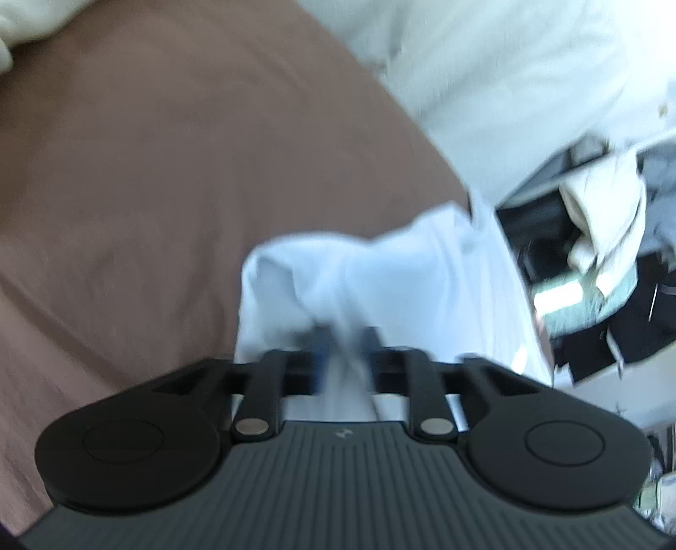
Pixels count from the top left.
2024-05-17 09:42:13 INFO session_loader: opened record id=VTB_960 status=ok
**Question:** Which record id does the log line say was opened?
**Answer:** VTB_960

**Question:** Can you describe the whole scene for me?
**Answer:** A dark two-fingered gripper reaches in from the bottom of the view, over a white piece of cloth lying on a brown sheet. There is a pale, pillow-like item at the top, and a pile of mixed clothes or fabrics off to the right. The view is tilted and a bit blurry.

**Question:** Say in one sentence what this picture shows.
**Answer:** A black gripper is positioned at a crumpled white cloth on a brown fabric surface, with more fabric items in the background.

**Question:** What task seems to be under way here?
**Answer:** Probably picking up or handling white cloth

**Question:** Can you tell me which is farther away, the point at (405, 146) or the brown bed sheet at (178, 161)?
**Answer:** The point at (405, 146) is further away.

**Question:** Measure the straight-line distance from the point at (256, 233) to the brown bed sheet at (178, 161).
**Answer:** Straight line: 0.053 m.

